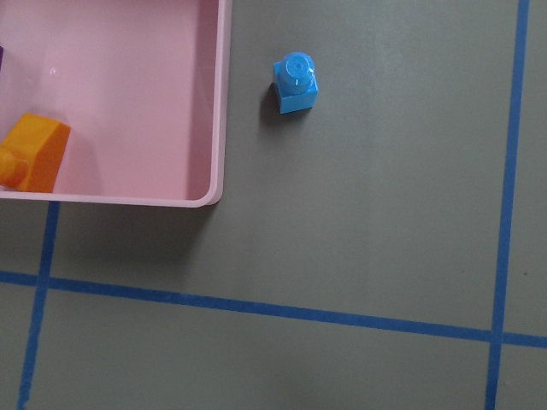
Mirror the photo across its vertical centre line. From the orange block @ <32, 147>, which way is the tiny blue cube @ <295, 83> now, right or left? left
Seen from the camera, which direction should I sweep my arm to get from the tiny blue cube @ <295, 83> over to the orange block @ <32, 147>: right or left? left
